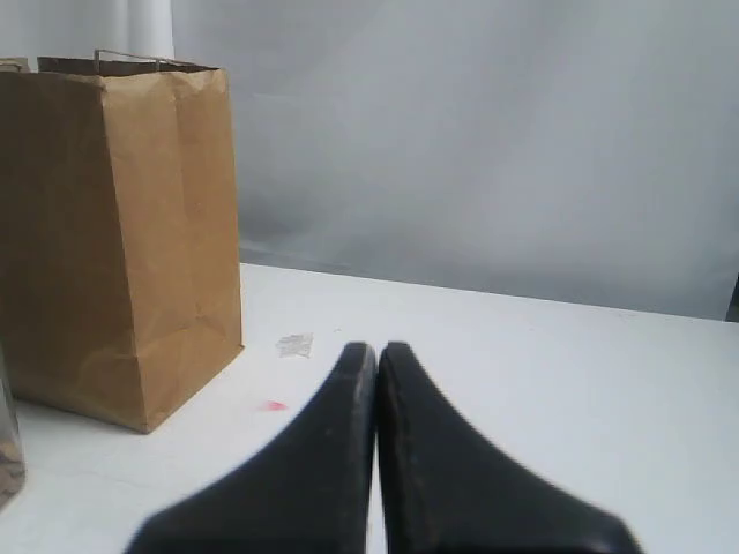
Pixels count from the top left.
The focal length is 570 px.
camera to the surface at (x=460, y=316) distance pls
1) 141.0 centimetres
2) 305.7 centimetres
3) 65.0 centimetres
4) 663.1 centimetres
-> 3
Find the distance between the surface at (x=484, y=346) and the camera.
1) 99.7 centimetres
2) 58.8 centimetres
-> 2
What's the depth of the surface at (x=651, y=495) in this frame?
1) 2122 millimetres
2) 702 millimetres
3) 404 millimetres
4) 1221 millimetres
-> 3
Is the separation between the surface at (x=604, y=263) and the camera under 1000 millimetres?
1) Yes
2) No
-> 1
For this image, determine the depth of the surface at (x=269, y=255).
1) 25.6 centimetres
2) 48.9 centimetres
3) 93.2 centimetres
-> 3
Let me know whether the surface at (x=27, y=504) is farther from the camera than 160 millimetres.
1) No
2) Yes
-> 2
